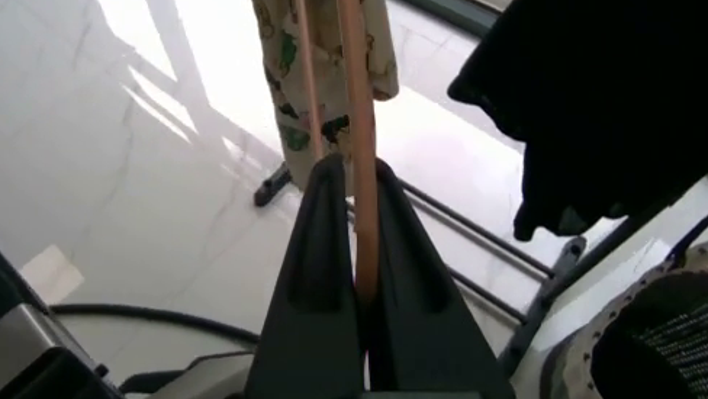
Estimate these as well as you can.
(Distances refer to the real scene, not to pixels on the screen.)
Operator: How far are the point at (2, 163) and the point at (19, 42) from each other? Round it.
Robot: Approximately 53 centimetres
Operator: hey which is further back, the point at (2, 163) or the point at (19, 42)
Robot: The point at (19, 42)
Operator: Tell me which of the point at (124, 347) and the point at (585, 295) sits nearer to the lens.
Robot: The point at (124, 347)
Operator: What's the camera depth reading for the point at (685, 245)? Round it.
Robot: Approximately 74 centimetres
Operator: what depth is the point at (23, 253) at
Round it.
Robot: Approximately 114 centimetres
